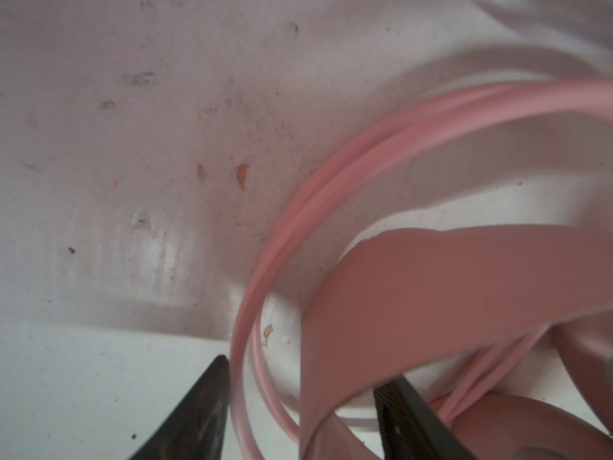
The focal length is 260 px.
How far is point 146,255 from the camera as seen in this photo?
0.087 metres

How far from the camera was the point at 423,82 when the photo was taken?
8.0 cm

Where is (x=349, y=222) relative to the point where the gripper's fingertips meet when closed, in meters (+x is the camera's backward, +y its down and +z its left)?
(-0.001, -0.052, -0.018)

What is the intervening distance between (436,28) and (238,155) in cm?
6.8

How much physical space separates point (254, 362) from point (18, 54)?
0.380 ft

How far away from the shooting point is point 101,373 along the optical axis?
0.101 m

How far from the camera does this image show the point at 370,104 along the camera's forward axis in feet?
0.263

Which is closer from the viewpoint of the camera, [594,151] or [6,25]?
[6,25]

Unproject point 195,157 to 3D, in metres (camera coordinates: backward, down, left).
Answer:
(-0.078, -0.021, 0.034)

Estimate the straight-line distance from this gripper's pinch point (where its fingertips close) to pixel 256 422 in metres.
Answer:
0.058

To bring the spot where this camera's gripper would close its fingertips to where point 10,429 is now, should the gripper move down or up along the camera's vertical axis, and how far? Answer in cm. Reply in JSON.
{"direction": "down", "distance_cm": 2.6}

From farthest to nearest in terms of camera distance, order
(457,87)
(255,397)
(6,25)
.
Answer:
(255,397) > (457,87) > (6,25)

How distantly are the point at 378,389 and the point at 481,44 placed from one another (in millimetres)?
104

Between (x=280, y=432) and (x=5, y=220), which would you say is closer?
(x=5, y=220)

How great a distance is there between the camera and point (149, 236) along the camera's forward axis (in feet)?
0.277

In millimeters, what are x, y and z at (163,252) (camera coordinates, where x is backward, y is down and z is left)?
(-87, 7, 49)

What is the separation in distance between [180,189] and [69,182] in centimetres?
3.0

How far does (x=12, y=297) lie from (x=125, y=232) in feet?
0.142

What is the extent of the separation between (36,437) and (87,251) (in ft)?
0.293

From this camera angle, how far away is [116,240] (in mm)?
83

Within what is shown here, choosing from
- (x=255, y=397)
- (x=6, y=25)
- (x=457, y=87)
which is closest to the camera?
(x=6, y=25)

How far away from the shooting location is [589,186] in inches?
4.20

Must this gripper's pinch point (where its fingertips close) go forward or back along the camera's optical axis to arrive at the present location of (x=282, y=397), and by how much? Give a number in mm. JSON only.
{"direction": "forward", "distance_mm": 32}

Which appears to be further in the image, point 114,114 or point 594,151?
point 594,151

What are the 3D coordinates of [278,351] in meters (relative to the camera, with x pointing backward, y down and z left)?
(-0.115, 0.050, 0.012)

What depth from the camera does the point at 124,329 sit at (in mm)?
96

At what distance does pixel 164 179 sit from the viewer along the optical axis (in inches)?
3.09
